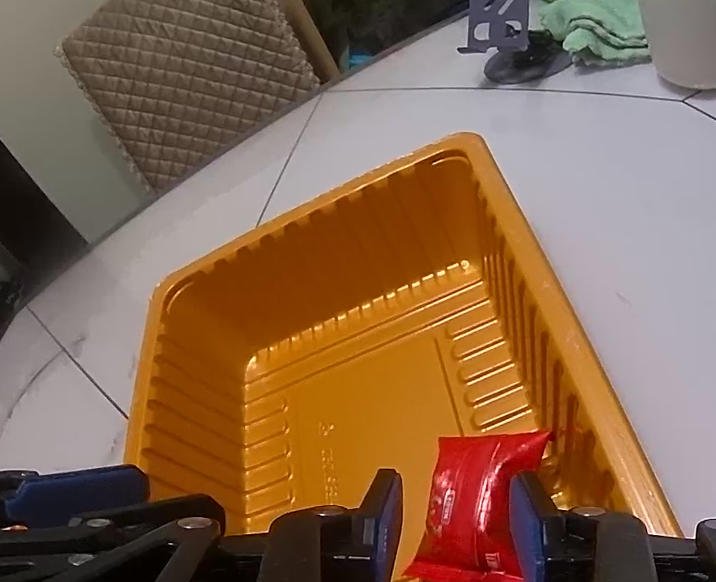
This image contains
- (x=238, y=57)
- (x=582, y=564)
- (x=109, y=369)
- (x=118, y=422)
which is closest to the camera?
(x=582, y=564)

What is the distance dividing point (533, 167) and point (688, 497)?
9.79 inches

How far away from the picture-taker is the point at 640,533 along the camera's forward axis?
0.260 ft

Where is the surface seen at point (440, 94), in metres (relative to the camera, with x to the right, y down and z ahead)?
(0.070, -0.177, 0.520)

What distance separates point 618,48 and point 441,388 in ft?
1.052

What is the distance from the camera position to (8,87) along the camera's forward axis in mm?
1238

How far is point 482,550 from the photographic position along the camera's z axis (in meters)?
0.205

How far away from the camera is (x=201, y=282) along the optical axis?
0.360m

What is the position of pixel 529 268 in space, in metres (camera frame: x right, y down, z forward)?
(0.067, -0.009, 0.232)

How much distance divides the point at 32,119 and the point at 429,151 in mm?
1342

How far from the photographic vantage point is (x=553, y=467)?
23.2 centimetres

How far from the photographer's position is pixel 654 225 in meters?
0.305

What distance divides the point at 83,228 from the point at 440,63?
1.249 meters

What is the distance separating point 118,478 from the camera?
202 millimetres

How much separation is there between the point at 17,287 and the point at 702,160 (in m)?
3.238

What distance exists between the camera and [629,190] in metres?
0.332

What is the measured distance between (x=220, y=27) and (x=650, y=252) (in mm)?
1041

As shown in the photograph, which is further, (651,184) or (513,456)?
(651,184)

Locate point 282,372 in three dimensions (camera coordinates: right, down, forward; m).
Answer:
(-0.045, 0.048, 0.358)

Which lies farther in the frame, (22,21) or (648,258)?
(22,21)

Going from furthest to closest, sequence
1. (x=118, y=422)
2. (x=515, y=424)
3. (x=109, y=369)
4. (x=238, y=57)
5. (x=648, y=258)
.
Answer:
1. (x=238, y=57)
2. (x=109, y=369)
3. (x=118, y=422)
4. (x=648, y=258)
5. (x=515, y=424)

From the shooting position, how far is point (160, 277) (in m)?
0.529

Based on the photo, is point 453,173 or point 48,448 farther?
point 48,448
